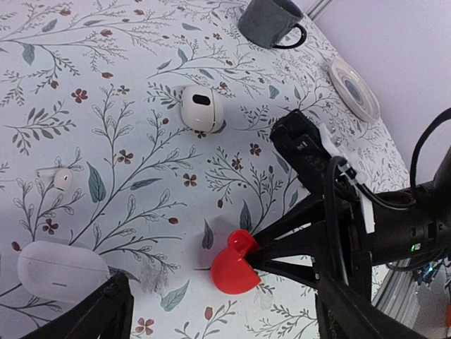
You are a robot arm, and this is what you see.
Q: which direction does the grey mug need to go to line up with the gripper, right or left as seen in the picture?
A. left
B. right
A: A. left
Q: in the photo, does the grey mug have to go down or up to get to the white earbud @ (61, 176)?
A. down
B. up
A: A. down
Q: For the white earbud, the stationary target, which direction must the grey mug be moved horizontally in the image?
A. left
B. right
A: A. left
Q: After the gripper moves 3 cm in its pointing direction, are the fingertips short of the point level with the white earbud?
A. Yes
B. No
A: A. Yes
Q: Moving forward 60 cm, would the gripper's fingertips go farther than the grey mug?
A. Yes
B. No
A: A. Yes
